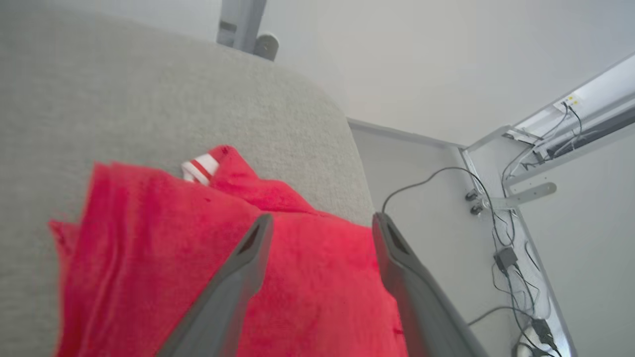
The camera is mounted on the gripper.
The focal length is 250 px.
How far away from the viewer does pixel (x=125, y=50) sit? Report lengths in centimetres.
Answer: 20.5 centimetres.
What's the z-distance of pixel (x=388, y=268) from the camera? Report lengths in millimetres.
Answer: 81 millimetres.
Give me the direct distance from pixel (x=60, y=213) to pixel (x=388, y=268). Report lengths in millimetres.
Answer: 177 millimetres.
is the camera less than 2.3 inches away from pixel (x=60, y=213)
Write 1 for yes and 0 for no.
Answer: 0
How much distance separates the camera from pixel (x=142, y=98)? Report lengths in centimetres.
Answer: 19.0 centimetres.
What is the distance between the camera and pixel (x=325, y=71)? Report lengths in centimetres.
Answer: 59.2 centimetres.
